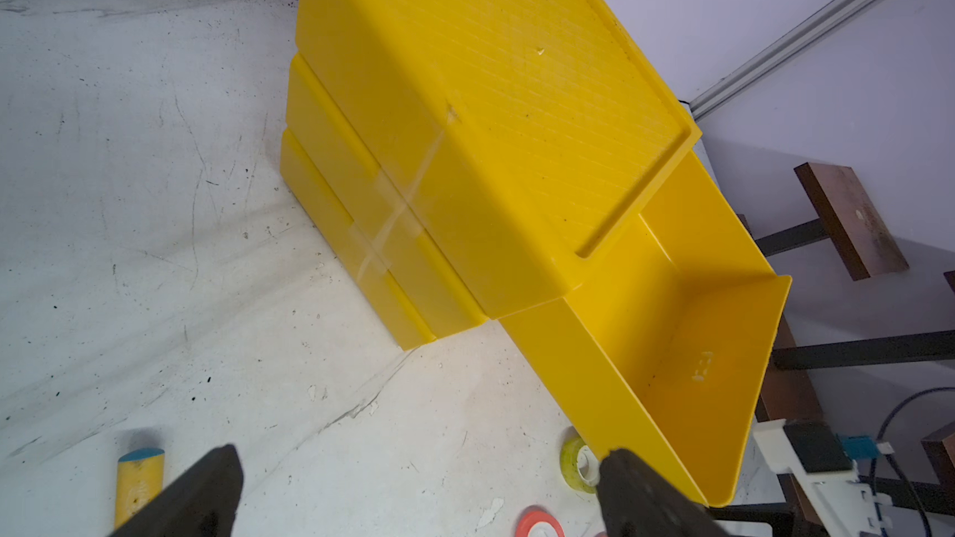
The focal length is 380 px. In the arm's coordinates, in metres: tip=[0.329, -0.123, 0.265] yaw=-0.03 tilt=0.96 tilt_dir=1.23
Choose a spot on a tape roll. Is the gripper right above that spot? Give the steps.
Tape roll: at (539, 532)
Going straight down, the gripper lands at: (304, 449)
Offset right in the image: about 0.225 m
Offset up in the image: about -0.070 m
Image right, in the arm's axes = (cos(yaw), sin(yaw)) = (cos(-0.03), sin(-0.03)) = (1.000, -0.030)
Image up, in the arm's axes = (-sin(yaw), cos(yaw)) = (0.030, 1.000)
Move = offset right * image right + offset up * image up = 0.225 * (1.000, -0.030) + (-0.070) * (0.030, 1.000) = (0.223, -0.077) m
Goal = tip + move = (0.329, -0.123) + (0.223, -0.077) = (0.552, -0.200) m
Distance to move = sqrt(0.223^2 + (-0.077)^2) = 0.236 m
Lined up (within 0.02 m)? 0.236 >= 0.02, so no
